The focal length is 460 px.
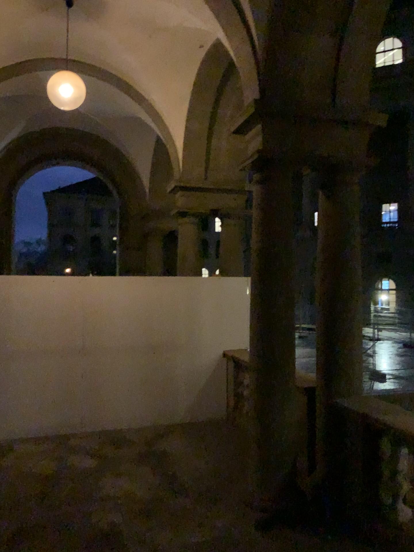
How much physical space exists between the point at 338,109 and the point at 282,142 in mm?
656

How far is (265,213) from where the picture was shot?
403 centimetres

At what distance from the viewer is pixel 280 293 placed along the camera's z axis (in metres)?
3.96

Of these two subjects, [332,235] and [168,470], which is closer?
[332,235]

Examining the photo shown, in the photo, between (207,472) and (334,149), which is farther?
(207,472)

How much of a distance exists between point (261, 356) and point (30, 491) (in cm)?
254

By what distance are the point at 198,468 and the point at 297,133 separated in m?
3.47

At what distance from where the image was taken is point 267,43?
388 centimetres

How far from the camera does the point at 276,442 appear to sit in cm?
390

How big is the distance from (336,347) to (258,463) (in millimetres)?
1221

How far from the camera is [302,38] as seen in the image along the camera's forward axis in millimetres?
3973

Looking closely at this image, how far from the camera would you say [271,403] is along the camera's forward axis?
392 cm

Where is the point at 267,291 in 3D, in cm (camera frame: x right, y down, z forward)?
(53, 18, 399)

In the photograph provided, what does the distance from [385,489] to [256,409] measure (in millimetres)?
1142

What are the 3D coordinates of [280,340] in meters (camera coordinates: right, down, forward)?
(0.63, 0.60, 3.94)

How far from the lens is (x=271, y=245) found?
4.00 metres

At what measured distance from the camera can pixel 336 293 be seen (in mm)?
4203

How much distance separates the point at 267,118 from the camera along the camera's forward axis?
3.98 metres

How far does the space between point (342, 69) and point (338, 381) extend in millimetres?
2797

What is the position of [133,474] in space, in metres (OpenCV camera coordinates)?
(-0.74, 2.08, 4.70)
